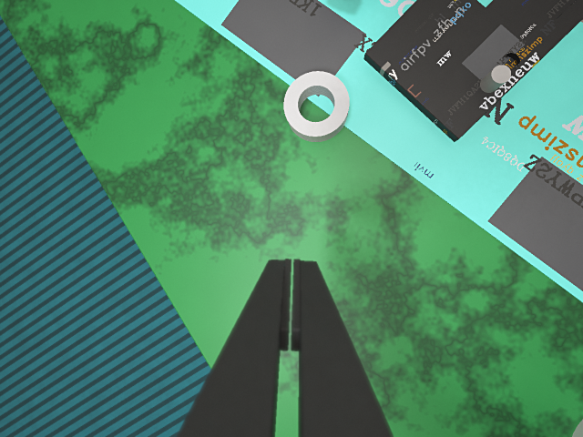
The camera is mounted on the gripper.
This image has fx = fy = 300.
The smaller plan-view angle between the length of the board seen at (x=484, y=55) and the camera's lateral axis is 45°.
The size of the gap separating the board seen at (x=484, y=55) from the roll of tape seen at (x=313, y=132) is 3cm.
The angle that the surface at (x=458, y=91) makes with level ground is 0°.
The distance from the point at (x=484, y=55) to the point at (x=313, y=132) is 16cm.
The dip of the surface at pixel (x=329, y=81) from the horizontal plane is 0°.
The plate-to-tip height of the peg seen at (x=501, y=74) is 2cm.
